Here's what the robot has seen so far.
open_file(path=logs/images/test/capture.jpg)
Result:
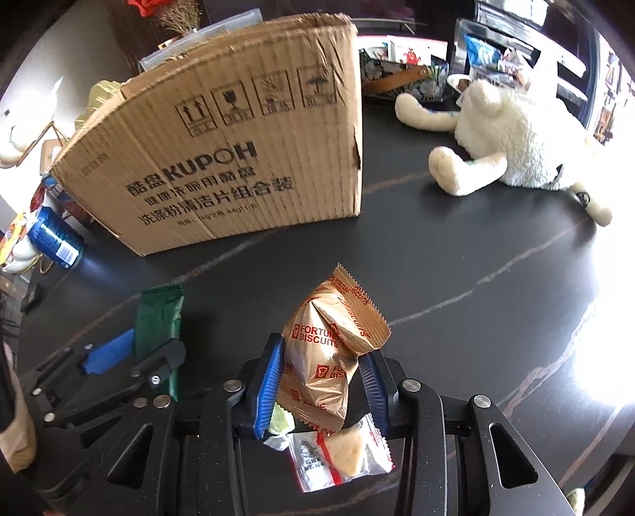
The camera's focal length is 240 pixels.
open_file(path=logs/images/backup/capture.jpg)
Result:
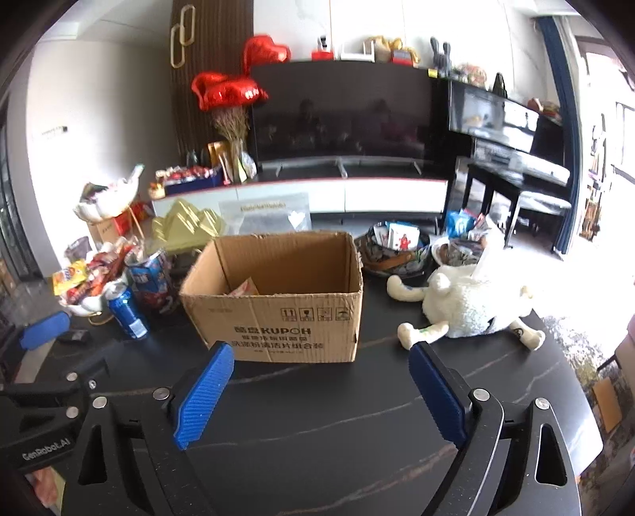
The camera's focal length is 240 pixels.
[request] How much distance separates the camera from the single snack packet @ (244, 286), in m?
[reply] 0.434 meters from the camera.
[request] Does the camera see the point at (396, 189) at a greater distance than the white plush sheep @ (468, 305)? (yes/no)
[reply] Yes
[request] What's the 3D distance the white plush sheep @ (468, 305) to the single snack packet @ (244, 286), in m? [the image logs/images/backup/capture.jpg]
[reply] 0.392 meters or so.
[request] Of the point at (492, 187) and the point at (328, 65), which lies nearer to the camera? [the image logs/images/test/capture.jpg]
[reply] The closer one is the point at (328, 65).
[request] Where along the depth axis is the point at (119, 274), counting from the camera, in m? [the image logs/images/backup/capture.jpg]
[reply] 0.390 meters from the camera.
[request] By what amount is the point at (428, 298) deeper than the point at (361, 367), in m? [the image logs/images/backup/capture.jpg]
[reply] That's about 0.063 meters.
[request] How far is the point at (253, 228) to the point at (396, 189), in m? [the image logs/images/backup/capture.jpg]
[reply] ~1.115 meters
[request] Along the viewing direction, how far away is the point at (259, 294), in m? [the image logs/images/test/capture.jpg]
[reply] Approximately 0.184 meters.
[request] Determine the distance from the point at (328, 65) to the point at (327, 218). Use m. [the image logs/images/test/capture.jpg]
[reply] Roughly 0.128 meters in a straight line.
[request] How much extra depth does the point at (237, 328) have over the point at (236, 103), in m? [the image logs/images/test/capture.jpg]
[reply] I'd say 0.078 meters.
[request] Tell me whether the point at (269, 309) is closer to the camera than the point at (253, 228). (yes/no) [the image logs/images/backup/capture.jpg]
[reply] Yes
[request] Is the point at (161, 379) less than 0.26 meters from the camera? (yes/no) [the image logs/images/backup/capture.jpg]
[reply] No
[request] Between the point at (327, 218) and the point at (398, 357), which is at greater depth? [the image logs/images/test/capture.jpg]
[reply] The farther one is the point at (327, 218).
